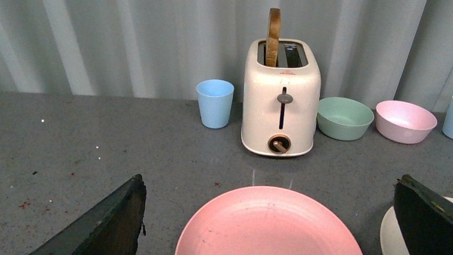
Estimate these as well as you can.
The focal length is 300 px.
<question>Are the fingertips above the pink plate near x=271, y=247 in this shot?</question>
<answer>Yes.</answer>
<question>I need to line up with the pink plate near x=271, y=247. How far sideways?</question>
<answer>Something like 0.032 m right.</answer>
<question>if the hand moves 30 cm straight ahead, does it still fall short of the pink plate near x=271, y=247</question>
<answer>no</answer>
